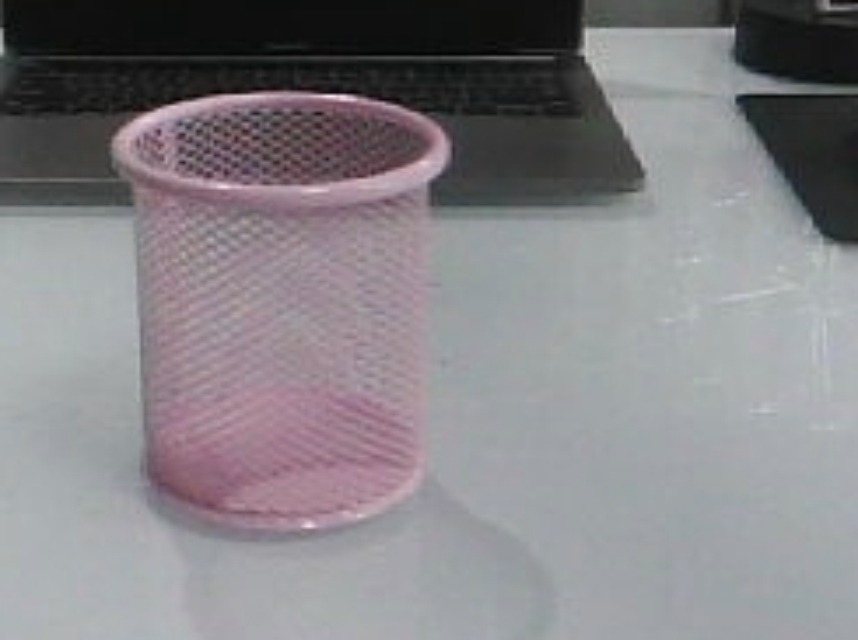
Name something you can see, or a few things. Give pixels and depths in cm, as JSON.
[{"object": "pink mesh pen holder", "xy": [281, 236], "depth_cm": 42.8}]
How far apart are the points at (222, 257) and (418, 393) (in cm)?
7.2
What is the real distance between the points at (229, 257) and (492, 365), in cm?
16.4
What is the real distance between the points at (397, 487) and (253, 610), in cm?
6.1
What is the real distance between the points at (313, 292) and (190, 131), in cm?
8.3
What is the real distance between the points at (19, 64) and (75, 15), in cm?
3.9
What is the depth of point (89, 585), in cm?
44.6
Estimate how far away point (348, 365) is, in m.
0.45
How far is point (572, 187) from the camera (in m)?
0.70
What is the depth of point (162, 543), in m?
0.47
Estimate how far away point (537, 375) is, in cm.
56.1
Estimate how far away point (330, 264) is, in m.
0.43
